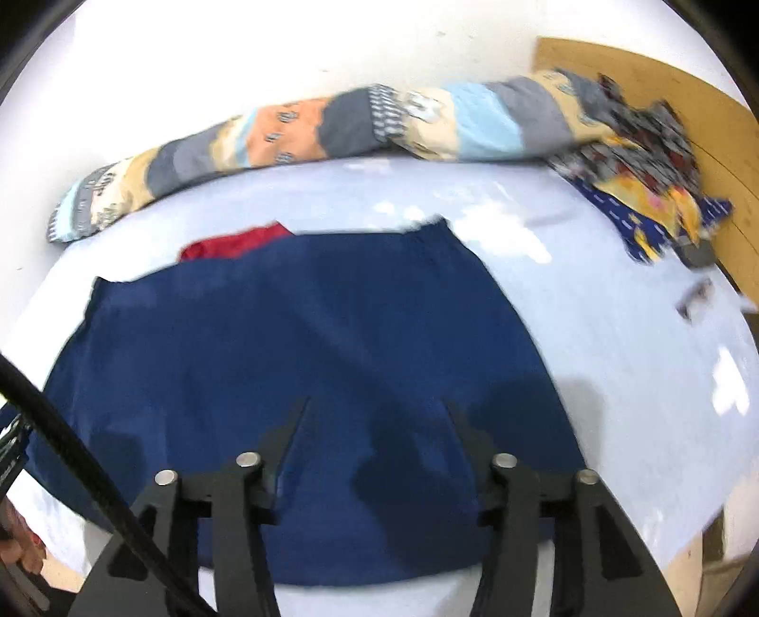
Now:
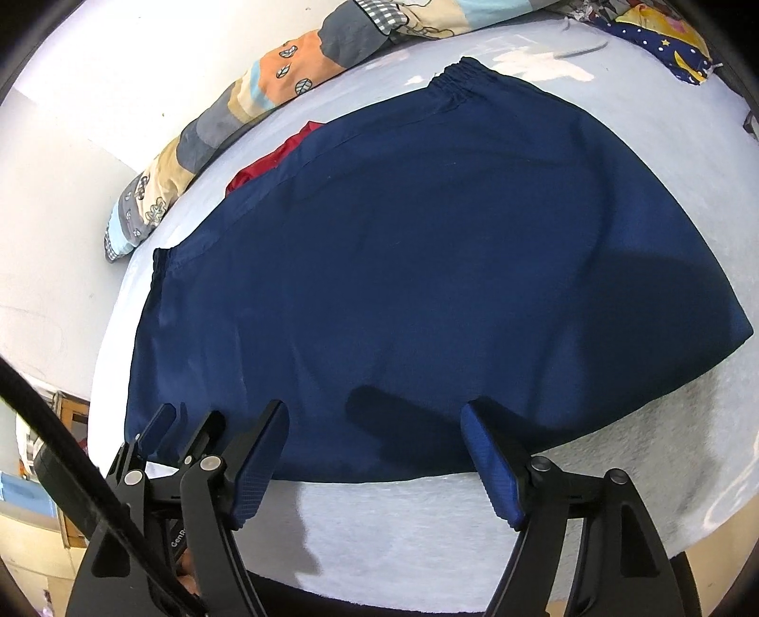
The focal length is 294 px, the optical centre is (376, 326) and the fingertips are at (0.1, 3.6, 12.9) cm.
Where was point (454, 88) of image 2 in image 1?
[417, 247]
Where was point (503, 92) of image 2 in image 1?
[456, 271]
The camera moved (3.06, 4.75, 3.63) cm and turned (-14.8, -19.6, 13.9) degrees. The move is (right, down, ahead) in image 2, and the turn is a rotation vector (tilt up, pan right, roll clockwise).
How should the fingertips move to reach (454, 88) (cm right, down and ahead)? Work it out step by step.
Match in image 1: (417, 247)
Lens distortion: too large to triangulate
Depth ≈ 18.4 cm
Right of the camera ≈ 6.7 cm
Down from the camera ≈ -20.6 cm
Offset = (right, down, depth) - fingertips = (6.7, -20.6, 18.4) - (0.1, 3.6, 12.9) = (6.6, -24.2, 5.5) cm
Between the fingers? no
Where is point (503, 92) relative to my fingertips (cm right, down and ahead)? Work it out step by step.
Match in image 1: (456, 271)
Lens distortion: too large to triangulate
Depth ≈ 15.2 cm
Right of the camera ≈ 9.6 cm
Down from the camera ≈ -17.6 cm
Offset = (right, down, depth) - fingertips = (9.6, -17.6, 15.2) - (0.1, 3.6, 12.9) = (9.5, -21.2, 2.3) cm
Between the fingers? no
